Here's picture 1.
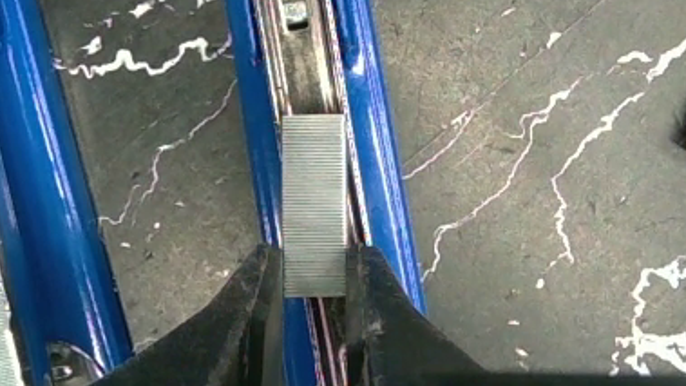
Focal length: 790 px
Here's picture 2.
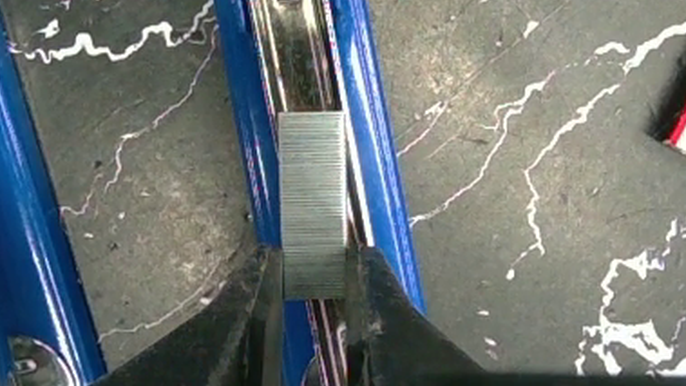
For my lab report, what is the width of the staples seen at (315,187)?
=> 1.3 cm
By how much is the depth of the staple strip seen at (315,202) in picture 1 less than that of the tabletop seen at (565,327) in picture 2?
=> 4.7 cm
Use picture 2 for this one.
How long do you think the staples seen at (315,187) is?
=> 3.6 cm
